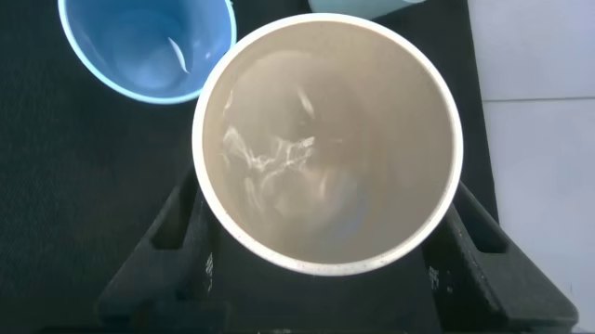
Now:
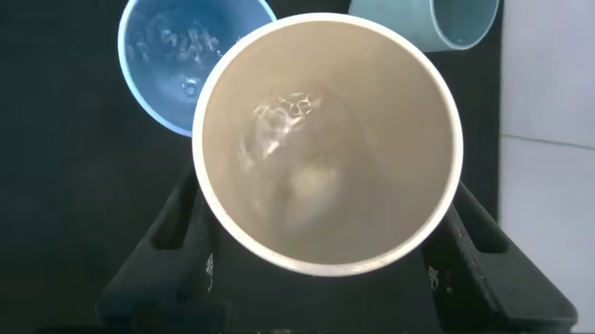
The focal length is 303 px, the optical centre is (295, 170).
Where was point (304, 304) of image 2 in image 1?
[303, 288]
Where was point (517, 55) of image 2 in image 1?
[484, 19]
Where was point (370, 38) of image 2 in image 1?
moved
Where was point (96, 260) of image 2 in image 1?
[81, 255]
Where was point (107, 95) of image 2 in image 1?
[73, 88]
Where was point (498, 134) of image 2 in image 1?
[481, 103]
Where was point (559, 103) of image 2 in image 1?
[532, 59]
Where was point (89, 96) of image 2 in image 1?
[56, 91]
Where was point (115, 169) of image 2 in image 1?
[90, 161]
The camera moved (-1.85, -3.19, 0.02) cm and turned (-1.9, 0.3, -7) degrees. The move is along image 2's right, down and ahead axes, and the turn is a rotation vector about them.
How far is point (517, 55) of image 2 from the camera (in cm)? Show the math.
In image 1: (484, 19)
Lens distortion: small
With the camera's turn undone = (484, 19) rotated by (1.9, -0.3, 7) degrees = (503, 31)
Disparity in y = 31 − 55 = -24 px
Pixels from centre = 31 − 170 = -139 px
Depth = (focal length × move down − pixels from centre × move ahead) / disparity = (303 × (-3.19) − (-139) × 0.02) / (-24) = (-966.57 − (-2.78)) / (-24) = -963.79 / (-24) = 40.2 cm
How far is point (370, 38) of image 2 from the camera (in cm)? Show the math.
In image 1: it moved, so can't triangulate
Depth by eye ≈ 8.9 cm
